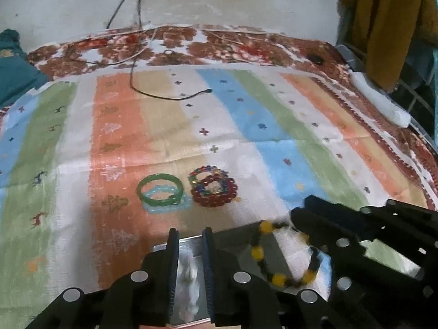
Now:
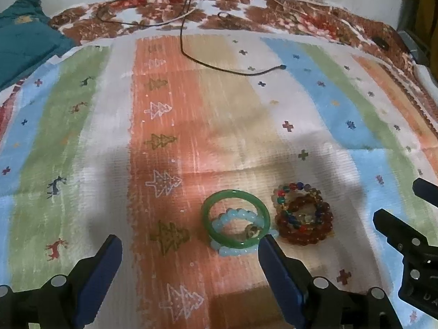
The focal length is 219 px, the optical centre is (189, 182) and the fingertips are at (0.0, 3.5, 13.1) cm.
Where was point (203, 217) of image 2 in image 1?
[138, 191]
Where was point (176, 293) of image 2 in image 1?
[118, 234]
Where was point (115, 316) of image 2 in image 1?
[76, 254]
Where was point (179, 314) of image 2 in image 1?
[120, 248]
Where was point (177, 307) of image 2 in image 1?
[118, 243]
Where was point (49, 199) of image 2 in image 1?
[34, 187]
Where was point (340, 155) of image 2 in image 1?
[245, 146]
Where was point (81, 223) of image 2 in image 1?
[57, 200]
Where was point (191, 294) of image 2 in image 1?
[128, 235]
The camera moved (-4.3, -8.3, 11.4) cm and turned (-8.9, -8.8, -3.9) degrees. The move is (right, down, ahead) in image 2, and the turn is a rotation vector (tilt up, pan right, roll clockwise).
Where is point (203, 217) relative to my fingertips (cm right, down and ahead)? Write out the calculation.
In image 1: (138, 191)
Lens distortion: small
With the camera's turn undone = (138, 191) rotated by (8.9, 8.8, 3.9) degrees = (173, 155)
Shift in y = 155 − 217 = -62 px
Pixels from centre = 155 − 182 = -27 px
Depth = (focal length × move down − pixels from centre × move ahead) ÷ shift = (219 × (-8.3) − (-27) × 11.4) ÷ (-62) = (-1817.7 − (-307.8)) ÷ (-62) = -1509.9 ÷ (-62) = 24.4 cm
Right of the camera = (x − centre x) × depth ÷ focal length = (203 − 189) × 24.4 ÷ 219 = 1.6 cm
Down from the camera = (y − centre y) × depth ÷ focal length = (217 − 182) × 24.4 ÷ 219 = 3.9 cm
From the fingertips = (right, down, depth) − fingertips = (1.6, 3.9, 24.4) − (0.0, 3.5, 13.1) = (1.6, 0.4, 11.3) cm
Between the fingers? no
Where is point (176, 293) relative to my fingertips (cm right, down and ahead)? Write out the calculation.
In image 1: (118, 234)
Lens distortion: large, but it has little effect on this depth
With the camera's turn undone = (118, 234) rotated by (8.9, 8.8, 3.9) degrees = (153, 194)
Shift in y = 194 − 293 = -99 px
Pixels from centre = 194 − 182 = 12 px
Depth = (focal length × move down − pixels from centre × move ahead) ÷ shift = (219 × (-8.3) − 12 × 11.4) ÷ (-99) = (-1817.7 − 136.8) ÷ (-99) = -1954.5 ÷ (-99) = 19.7 cm
Right of the camera ≈ -1.3 cm
Down from the camera ≈ 10.9 cm
From the fingertips = (right, down, depth) − fingertips = (-1.3, 10.9, 19.7) − (0.0, 3.5, 13.1) = (-1.3, 7.4, 6.6) cm
Between the fingers? no
